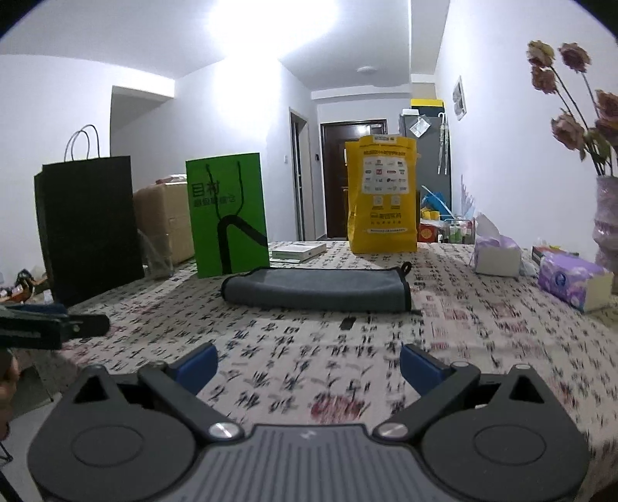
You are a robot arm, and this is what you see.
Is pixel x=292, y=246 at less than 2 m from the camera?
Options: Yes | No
Yes

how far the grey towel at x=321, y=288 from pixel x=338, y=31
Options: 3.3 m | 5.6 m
3.3 m

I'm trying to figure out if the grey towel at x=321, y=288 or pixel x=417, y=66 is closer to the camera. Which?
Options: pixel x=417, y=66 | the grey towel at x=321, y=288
the grey towel at x=321, y=288

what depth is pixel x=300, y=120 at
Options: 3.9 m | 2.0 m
3.9 m

